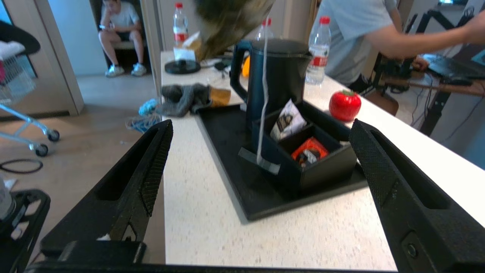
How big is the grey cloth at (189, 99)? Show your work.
Physical size ~ 13.6 cm
Edges: (164, 101), (210, 99)
Size in pixels = sqrt((210 - 164)**2 + (101 - 99)**2) = 46 px
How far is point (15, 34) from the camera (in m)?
1.590
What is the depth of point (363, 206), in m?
0.393
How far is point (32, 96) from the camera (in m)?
2.139
